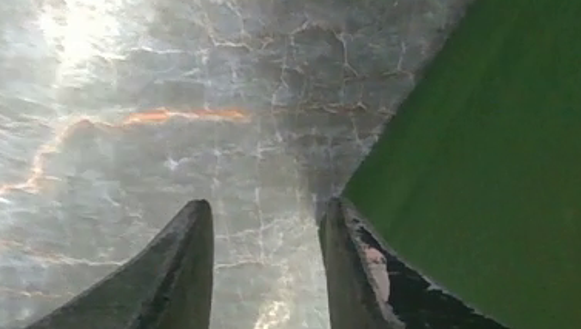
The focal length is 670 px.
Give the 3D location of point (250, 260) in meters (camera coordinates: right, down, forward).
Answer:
(-0.020, 0.047, 0.334)

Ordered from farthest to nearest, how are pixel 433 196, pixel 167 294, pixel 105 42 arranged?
1. pixel 105 42
2. pixel 433 196
3. pixel 167 294

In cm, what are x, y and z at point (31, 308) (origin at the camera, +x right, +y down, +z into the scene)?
(-13.3, 7.3, 34.1)

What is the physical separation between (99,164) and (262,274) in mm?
99

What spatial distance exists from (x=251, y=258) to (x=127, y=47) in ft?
0.404

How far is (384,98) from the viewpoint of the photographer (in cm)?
29.1

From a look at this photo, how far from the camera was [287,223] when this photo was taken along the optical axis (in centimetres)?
32.3

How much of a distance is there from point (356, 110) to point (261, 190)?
0.194ft

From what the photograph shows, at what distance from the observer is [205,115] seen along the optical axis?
29.0cm

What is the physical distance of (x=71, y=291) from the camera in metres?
0.337

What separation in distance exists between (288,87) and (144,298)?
20.3 centimetres

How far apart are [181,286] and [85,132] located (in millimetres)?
207

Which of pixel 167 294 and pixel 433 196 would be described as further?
pixel 433 196

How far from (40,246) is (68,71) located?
3.74 inches

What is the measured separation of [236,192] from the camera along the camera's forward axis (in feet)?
1.023

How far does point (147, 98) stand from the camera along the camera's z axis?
283 mm

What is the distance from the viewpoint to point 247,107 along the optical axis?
0.289 meters

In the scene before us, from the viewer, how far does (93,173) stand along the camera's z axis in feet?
0.990

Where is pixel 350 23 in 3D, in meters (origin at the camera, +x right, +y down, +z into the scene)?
(0.024, -0.058, 0.272)

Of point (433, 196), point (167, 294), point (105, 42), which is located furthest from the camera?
point (105, 42)

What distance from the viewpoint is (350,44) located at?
0.277m

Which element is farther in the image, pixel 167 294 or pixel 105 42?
pixel 105 42
